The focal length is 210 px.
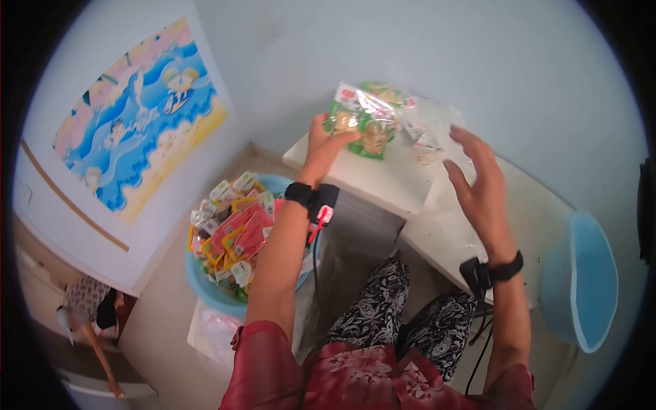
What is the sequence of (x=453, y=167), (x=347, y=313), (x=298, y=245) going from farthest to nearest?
(x=347, y=313), (x=298, y=245), (x=453, y=167)

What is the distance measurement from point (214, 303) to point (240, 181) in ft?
1.34

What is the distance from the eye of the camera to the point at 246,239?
52.9 cm

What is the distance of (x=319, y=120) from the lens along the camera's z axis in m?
0.41

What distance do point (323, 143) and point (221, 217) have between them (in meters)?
0.44

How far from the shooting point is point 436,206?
471 millimetres

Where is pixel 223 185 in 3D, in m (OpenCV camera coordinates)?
(-0.376, -0.088, 0.635)

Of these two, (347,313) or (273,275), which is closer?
(273,275)

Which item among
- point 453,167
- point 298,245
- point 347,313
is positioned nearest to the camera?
point 453,167

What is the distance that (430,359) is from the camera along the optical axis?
0.41 meters

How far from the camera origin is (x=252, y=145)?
1.58 metres

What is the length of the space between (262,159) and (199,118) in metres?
0.74

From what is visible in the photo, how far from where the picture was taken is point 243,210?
57.9 centimetres

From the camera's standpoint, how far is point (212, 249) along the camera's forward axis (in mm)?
557

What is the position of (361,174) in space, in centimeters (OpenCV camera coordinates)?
(5.4, -7.5, 41.8)

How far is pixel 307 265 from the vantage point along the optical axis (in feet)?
1.62

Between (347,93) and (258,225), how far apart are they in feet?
1.32

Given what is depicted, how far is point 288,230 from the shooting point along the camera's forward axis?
1.028 feet

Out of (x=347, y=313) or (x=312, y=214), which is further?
(x=347, y=313)

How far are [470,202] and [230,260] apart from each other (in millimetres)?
581

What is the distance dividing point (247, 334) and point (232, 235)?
0.38m

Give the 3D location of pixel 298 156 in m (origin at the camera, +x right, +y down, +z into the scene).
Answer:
(-0.084, -0.126, 0.468)
